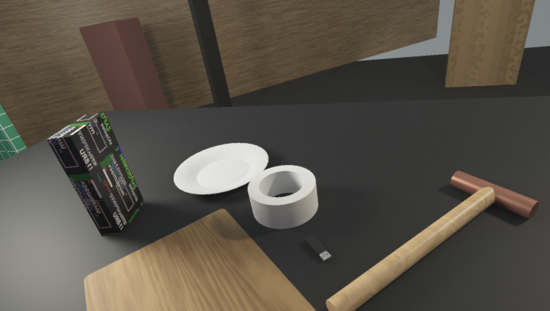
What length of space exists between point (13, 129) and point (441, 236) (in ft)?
5.177

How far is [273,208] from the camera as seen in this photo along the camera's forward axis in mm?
467

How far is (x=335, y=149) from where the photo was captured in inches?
26.66

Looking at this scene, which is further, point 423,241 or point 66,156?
point 66,156

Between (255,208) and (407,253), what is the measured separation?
0.228 meters

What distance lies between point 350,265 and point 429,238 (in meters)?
0.107

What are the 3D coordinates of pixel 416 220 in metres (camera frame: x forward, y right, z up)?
(0.458, 0.211, -0.097)

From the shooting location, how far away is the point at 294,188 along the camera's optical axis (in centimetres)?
55.5

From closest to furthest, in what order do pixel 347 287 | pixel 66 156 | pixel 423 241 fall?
pixel 347 287 → pixel 423 241 → pixel 66 156

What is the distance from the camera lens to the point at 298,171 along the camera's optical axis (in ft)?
1.756

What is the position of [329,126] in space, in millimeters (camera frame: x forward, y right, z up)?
(785, 140, 74)

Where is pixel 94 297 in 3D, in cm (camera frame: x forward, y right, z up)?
(42.3, -24.8, -19.5)

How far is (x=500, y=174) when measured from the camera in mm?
521

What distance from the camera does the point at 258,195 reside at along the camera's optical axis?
49.0cm

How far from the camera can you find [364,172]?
58.7 centimetres

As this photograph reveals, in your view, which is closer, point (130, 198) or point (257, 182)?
point (257, 182)

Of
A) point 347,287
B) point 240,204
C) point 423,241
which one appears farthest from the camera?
point 240,204

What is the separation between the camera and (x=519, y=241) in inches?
15.68

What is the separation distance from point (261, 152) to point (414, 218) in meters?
0.337

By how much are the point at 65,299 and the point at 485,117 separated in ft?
2.846

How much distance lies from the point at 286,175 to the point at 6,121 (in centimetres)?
132.4

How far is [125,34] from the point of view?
1.779 metres
